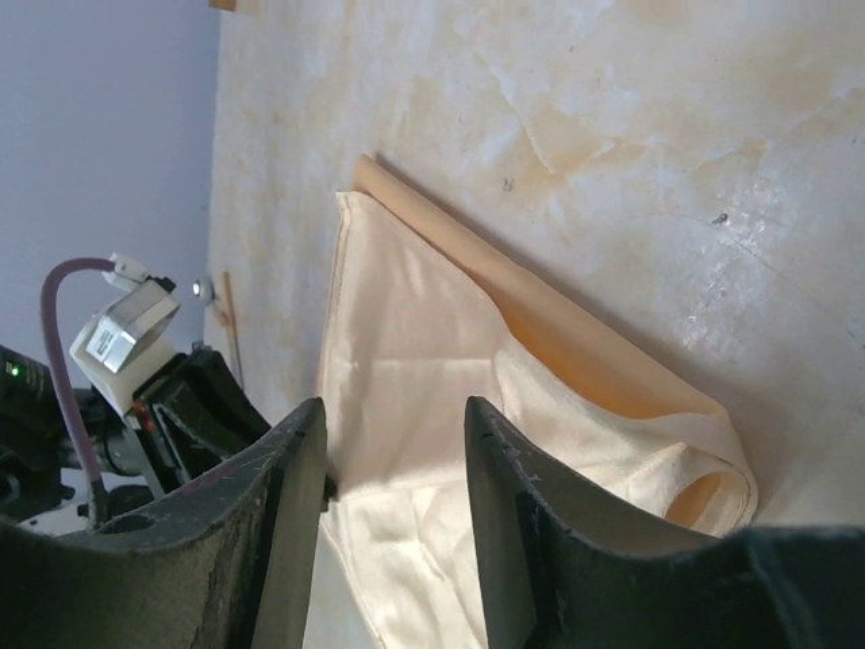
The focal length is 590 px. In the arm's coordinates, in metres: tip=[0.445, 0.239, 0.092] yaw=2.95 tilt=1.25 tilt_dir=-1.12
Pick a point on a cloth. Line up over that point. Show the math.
Cloth: pixel (445, 323)
Going straight down, the gripper lands at: (562, 396)
Offset right in the picture ≈ -0.084 m
Offset up in the picture ≈ 0.021 m
Picture right, in the arm's axes = (cos(yaw), sin(yaw)) = (cos(2.95), sin(2.95)) = (-0.982, 0.190)
Picture up, in the arm's axes = (-sin(yaw), cos(yaw)) = (-0.190, -0.982)
Move = offset right × picture right + offset up × picture up = -0.084 × (-0.982, 0.190) + 0.021 × (-0.190, -0.982) = (0.078, -0.037) m
New position = tip + move = (0.445, 0.239) + (0.078, -0.037) = (0.523, 0.202) m
Distance to move = √(0.078² + (-0.037)²) = 0.086 m
Lined up before the move (within 0.02 m)? 0.086 ≥ 0.02, so no
